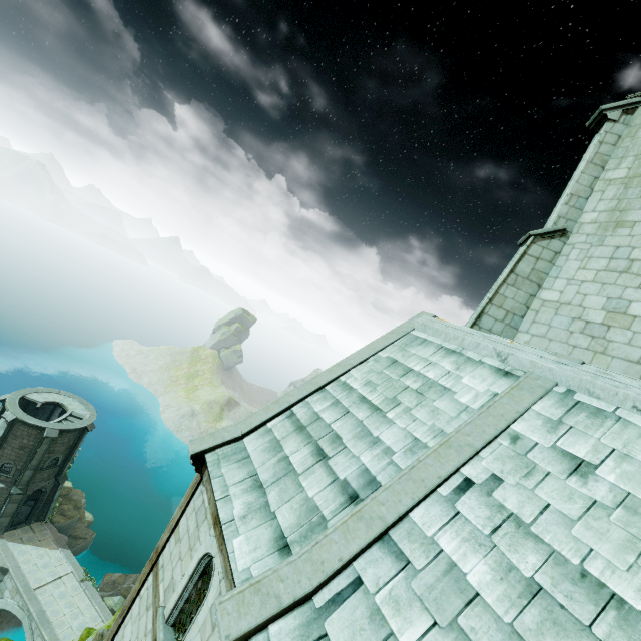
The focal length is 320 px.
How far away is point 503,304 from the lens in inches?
371

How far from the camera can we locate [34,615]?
2312cm

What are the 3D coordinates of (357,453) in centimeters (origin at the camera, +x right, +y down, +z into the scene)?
(72, 263, 634)

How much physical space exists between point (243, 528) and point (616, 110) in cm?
1453

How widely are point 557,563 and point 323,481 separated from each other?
140 inches

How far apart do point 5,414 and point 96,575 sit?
21.9m

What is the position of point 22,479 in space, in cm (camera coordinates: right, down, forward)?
(-2494, 1329, 2683)

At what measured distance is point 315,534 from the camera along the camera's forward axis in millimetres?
5223

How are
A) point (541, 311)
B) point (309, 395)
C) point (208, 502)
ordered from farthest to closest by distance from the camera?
point (541, 311), point (309, 395), point (208, 502)

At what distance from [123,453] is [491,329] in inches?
2670

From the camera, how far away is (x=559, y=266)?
30.0ft

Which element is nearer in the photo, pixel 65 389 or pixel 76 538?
pixel 76 538

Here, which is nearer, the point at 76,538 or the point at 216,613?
the point at 216,613

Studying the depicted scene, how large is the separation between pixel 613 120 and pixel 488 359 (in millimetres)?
8542

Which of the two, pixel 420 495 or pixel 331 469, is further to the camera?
pixel 331 469

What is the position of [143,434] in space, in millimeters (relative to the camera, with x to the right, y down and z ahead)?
(-35334, 22722, 64062)

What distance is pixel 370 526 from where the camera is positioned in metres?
4.94

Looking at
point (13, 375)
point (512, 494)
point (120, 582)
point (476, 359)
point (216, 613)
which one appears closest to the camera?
point (216, 613)

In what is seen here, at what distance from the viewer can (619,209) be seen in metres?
8.57

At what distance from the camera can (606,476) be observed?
14.9 feet

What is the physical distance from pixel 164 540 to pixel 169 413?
68365mm

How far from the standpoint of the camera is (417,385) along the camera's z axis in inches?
294

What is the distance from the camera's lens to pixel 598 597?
11.7 feet
